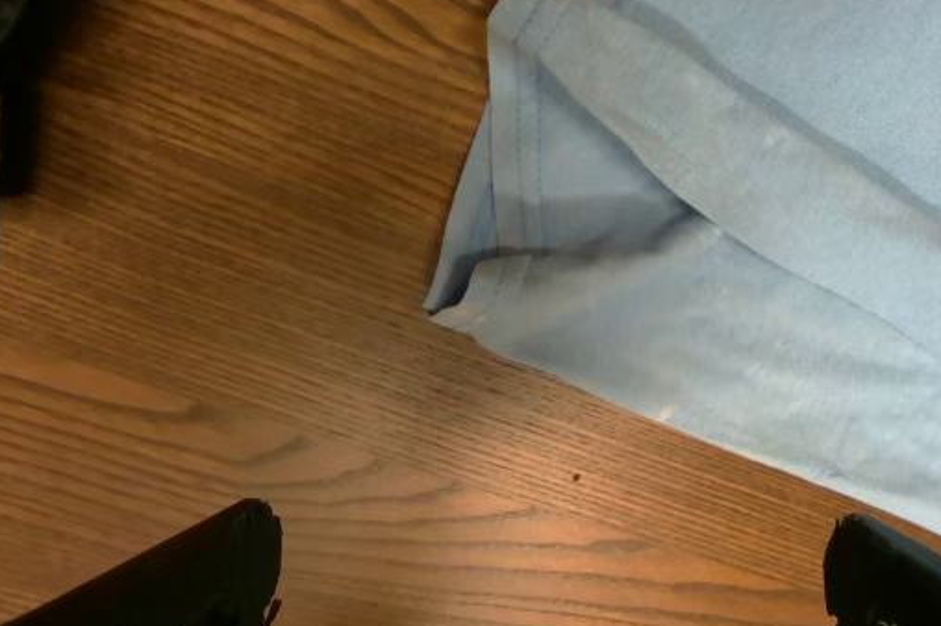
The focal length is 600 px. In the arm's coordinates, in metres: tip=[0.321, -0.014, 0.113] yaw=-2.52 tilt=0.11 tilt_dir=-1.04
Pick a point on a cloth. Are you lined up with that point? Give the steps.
Cloth: at (797, 228)
Going straight down, the gripper lands at: (552, 302)
Offset right in the image ~ 0.080 m
Offset up in the image ~ 0.028 m
Image right, in the arm's axes = (cos(yaw), sin(yaw)) = (cos(-2.52), sin(-2.52)) = (-0.813, -0.582)
Image up, in the arm's axes = (-sin(yaw), cos(yaw)) = (0.582, -0.813)
Move = offset right * image right + offset up * image up = 0.080 * (-0.813, -0.582) + 0.028 * (0.582, -0.813) = (-0.049, -0.069) m
New position = tip + move = (0.321, -0.014) + (-0.049, -0.069) = (0.272, -0.083) m
Length of the move = sqrt((-0.049)**2 + (-0.069)**2) = 0.085 m
Lined up (within 0.02 m)? 0.085 >= 0.02, so no
